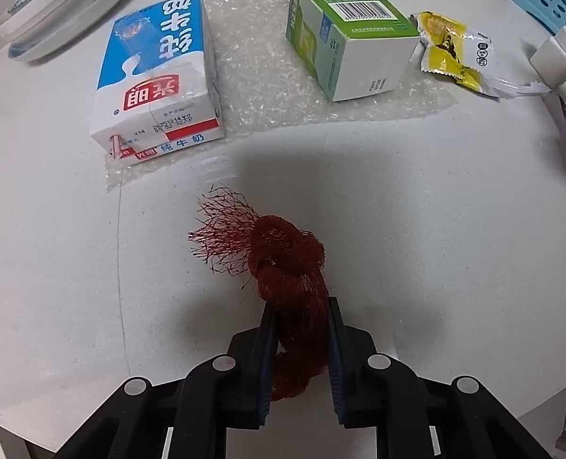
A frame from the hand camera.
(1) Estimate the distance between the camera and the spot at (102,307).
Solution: 14.1 cm
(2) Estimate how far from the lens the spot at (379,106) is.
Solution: 16.4 cm
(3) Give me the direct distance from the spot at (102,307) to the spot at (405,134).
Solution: 20.7 cm
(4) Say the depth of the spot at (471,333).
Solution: 13.0 cm
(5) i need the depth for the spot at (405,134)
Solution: 16.0 cm
